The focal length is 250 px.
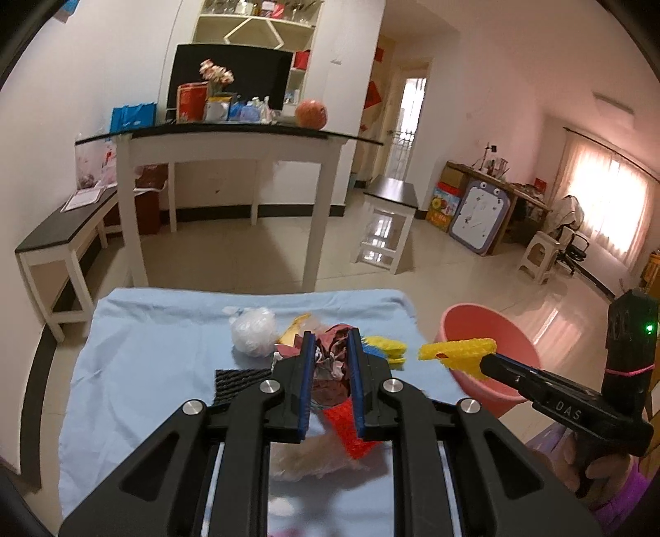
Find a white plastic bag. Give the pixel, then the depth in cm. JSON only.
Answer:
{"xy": [254, 337], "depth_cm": 28.0}

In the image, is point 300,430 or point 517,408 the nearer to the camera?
point 300,430

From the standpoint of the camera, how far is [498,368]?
156mm

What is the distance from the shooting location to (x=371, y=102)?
2.886 meters

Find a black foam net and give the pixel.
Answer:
(239, 380)

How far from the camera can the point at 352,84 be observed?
1.616 m

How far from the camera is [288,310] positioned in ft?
1.254

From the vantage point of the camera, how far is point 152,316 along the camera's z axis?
303 mm

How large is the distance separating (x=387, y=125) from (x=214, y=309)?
3.523 metres

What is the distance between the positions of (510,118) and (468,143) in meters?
1.147

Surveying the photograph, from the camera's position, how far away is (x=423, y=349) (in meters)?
0.227

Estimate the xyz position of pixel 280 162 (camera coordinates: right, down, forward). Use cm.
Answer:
(-38.0, -82.6, 177.1)

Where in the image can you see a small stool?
[390, 192]

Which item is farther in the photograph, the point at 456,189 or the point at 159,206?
the point at 456,189

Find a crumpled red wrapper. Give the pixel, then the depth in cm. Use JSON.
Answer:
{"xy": [328, 368], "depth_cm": 11.6}

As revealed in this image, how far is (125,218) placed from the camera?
20.40 inches

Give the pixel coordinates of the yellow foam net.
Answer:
(458, 351)

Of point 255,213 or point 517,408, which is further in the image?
point 255,213

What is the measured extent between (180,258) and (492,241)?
269.8cm

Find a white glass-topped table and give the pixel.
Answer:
(231, 141)

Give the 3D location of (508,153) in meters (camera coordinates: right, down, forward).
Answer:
(2.672, -1.778, 2.810)

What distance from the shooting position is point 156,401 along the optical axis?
20.8 cm

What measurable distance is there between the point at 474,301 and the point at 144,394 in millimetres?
1729
